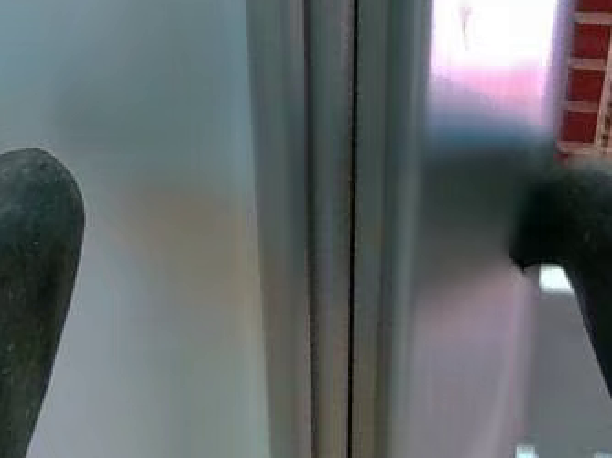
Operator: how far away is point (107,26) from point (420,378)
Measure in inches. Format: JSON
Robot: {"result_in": 2.7}
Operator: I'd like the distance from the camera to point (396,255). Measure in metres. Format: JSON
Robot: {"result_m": 0.094}
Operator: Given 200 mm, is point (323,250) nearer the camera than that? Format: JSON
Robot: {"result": true}
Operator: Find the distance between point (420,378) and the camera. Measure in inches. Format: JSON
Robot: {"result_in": 4.1}
